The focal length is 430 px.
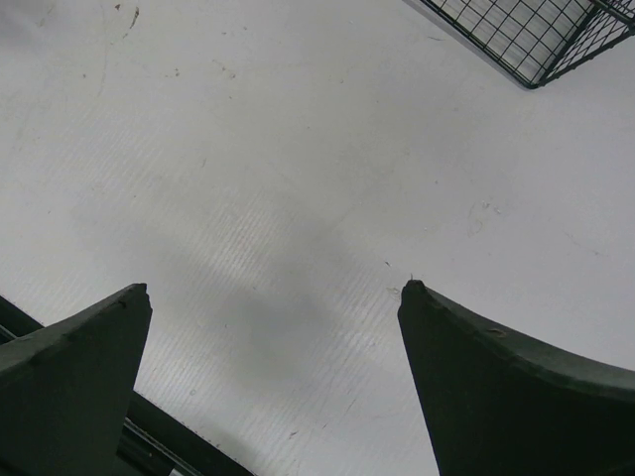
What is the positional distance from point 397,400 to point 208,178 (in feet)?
0.70

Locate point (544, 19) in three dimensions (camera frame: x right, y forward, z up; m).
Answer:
(0.172, 0.343, 0.167)

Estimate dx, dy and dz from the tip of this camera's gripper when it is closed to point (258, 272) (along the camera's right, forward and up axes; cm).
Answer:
(-2.9, 16.5, -0.6)

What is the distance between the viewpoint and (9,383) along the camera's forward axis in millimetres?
67

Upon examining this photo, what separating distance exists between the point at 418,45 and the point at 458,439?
0.30 metres

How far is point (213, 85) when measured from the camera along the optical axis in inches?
12.62

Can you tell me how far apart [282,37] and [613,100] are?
0.26 meters

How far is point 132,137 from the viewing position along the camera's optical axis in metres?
0.31

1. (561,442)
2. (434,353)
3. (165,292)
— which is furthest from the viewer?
(165,292)

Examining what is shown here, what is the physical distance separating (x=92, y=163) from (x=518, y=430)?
1.056ft

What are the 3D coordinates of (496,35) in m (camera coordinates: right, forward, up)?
(0.135, 0.339, 0.155)

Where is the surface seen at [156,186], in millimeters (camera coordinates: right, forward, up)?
(-122, 312, 38)

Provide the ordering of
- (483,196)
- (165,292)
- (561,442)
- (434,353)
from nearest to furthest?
(561,442) < (434,353) < (165,292) < (483,196)

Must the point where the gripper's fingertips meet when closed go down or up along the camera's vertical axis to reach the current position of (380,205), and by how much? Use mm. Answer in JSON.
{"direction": "up", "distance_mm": 43}

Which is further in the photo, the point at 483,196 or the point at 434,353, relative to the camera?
the point at 483,196

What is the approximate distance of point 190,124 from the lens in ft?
1.04

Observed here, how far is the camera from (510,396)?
0.08m

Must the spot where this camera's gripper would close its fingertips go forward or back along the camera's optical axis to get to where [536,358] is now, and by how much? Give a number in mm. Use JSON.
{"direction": "back", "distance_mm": 64}

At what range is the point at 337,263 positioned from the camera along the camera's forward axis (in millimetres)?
318

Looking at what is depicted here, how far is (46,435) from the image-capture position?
0.08 metres

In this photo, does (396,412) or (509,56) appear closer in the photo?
(396,412)

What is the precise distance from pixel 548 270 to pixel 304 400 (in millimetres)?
203

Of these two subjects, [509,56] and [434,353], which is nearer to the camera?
[434,353]

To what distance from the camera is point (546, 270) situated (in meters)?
0.33

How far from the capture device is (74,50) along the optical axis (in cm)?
31.4

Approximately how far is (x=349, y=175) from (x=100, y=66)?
209mm

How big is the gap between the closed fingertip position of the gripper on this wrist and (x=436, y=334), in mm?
56
